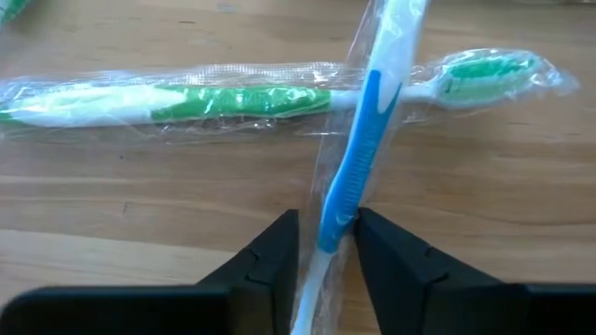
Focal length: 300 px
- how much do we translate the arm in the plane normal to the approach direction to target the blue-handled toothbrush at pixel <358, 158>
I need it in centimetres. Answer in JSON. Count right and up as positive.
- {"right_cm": 1, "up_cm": 3}
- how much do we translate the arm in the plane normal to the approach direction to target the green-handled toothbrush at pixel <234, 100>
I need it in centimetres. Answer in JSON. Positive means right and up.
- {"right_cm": -3, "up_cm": 4}
